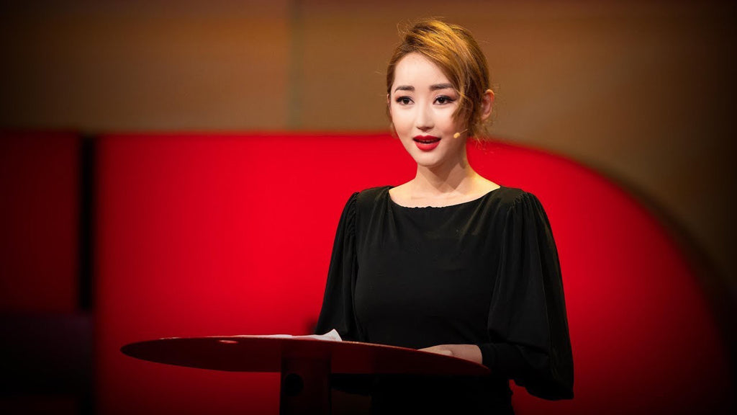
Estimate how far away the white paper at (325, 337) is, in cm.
522.2
